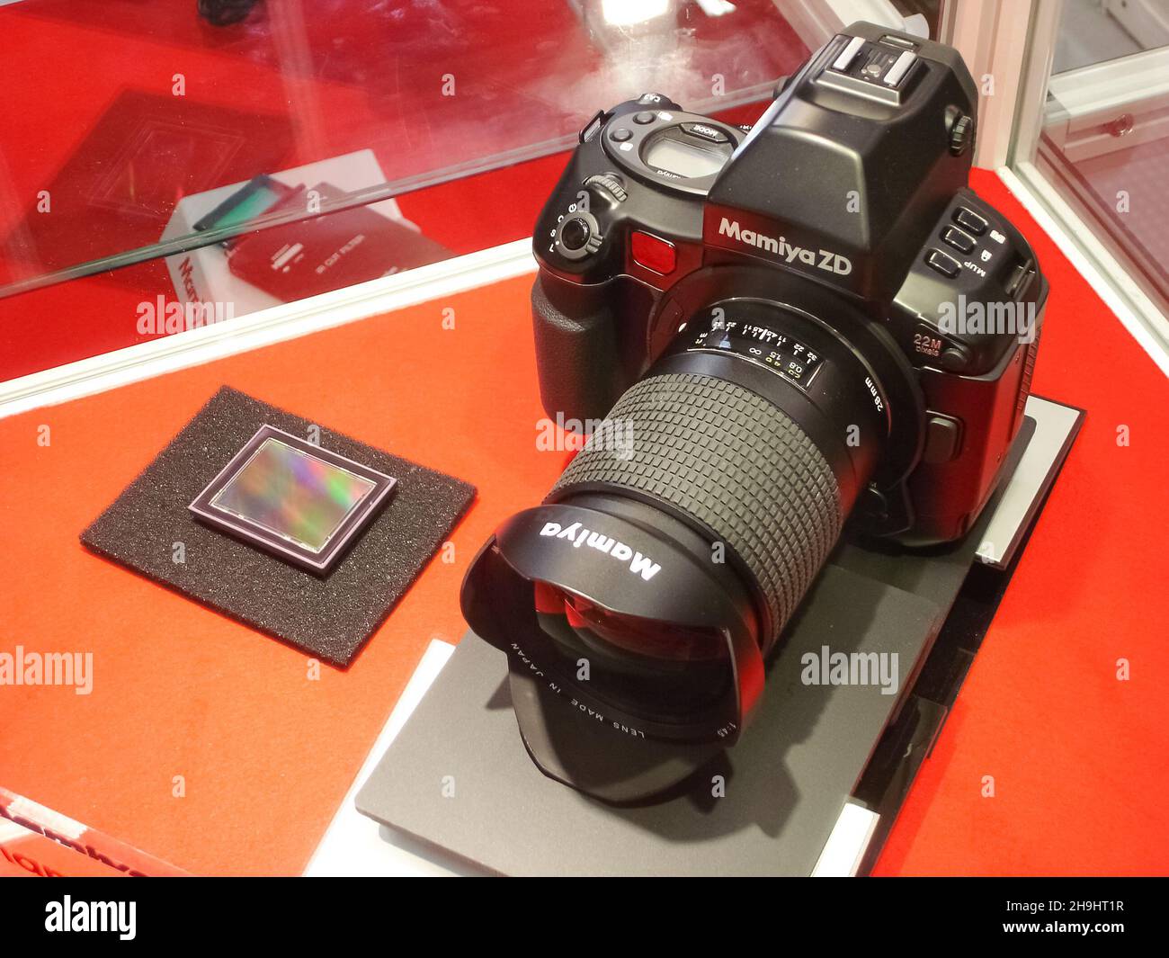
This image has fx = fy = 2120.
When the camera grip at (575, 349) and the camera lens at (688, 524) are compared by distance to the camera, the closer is the camera lens.
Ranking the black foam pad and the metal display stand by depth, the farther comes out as the black foam pad.
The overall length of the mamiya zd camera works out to 239 millimetres.
